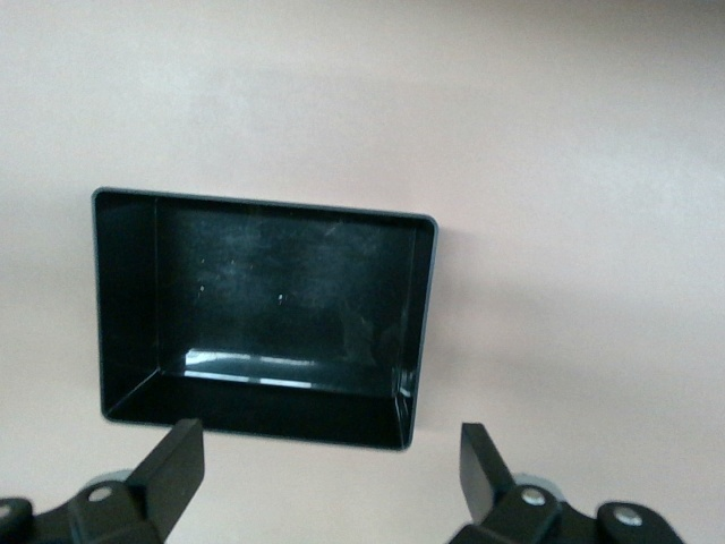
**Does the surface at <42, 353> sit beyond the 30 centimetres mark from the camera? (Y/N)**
Y

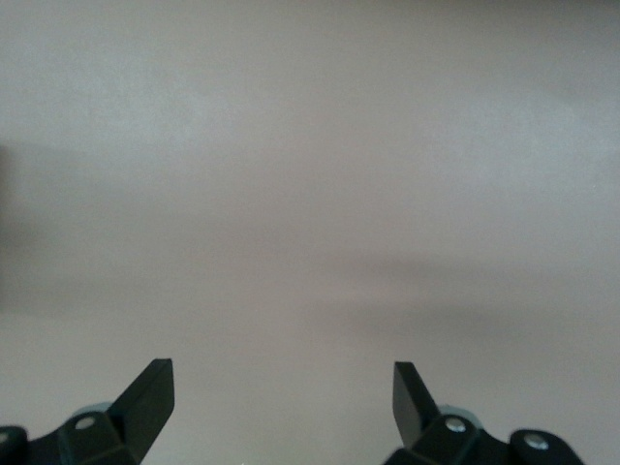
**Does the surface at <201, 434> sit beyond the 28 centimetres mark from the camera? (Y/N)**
Y

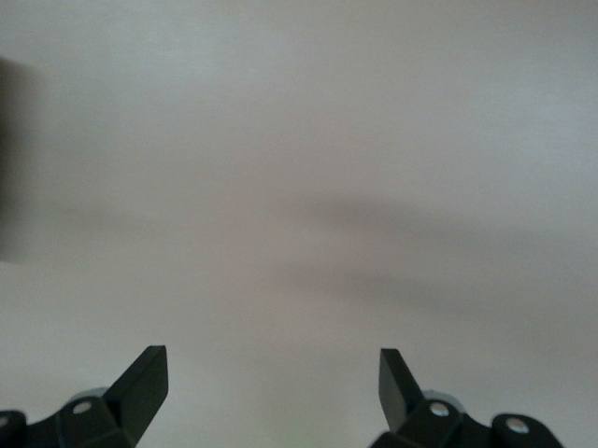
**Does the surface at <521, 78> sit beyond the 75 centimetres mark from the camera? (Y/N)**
N

